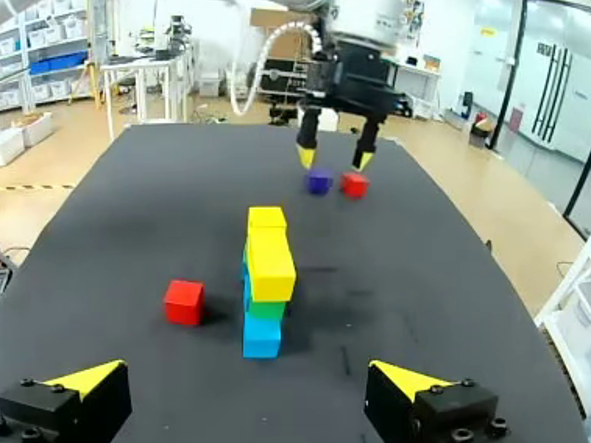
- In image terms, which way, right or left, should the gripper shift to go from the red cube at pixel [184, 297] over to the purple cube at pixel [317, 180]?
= right
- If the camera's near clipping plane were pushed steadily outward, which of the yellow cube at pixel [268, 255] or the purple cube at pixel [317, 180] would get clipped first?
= the yellow cube
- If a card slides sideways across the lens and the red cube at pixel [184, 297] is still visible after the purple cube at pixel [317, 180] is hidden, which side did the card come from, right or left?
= right
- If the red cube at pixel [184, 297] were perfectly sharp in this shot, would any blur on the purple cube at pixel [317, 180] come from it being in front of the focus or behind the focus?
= behind the focus
